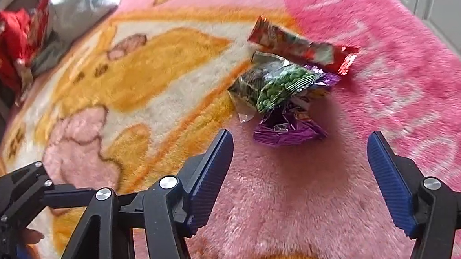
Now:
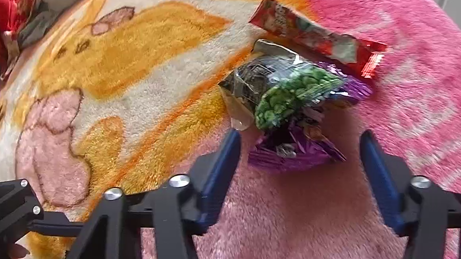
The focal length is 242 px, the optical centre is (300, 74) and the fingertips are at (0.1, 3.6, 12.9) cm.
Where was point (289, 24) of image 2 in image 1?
[280, 38]
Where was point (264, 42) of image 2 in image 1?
[260, 54]
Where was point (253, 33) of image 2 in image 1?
[252, 48]
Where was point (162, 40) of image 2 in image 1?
[175, 60]
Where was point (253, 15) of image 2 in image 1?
[250, 34]
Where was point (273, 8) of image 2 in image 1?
[265, 27]
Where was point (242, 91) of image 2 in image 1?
[246, 91]
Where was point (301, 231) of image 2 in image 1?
[298, 194]
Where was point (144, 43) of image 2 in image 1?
[160, 64]
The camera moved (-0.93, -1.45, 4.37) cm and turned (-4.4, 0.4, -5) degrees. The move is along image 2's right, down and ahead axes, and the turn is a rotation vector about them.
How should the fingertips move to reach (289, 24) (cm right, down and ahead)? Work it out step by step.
In image 1: (280, 38)
Lens distortion: small
With the camera's turn undone = (280, 38) rotated by (4.4, -0.4, 5) degrees = (282, 17)
Shift in x = 282 - 289 = -7 px, too small to triangulate
Estimated depth: about 17.6 cm
Right of the camera = (x - centre x) * depth / focal length = (289 - 300) * 17.6 / 242 = -0.8 cm
Down from the camera = (y - centre y) * depth / focal length = (24 - 74) * 17.6 / 242 = -3.6 cm
From the fingertips = (right, down, depth) - fingertips = (-0.8, -3.6, 17.6) - (0.1, 3.6, 12.9) = (-0.9, -7.2, 4.7) cm
Between the fingers? no
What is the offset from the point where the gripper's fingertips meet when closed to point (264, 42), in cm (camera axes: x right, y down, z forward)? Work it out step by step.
In image 1: (260, 54)
Lens distortion: too large to triangulate
Estimated depth: about 14.8 cm
Right of the camera = (x - centre x) * depth / focal length = (264 - 300) * 14.8 / 242 = -2.2 cm
Down from the camera = (y - centre y) * depth / focal length = (42 - 74) * 14.8 / 242 = -2.0 cm
From the fingertips = (right, down, depth) - fingertips = (-2.2, -2.0, 14.8) - (0.1, 3.6, 12.9) = (-2.3, -5.6, 1.9) cm
Between the fingers? no
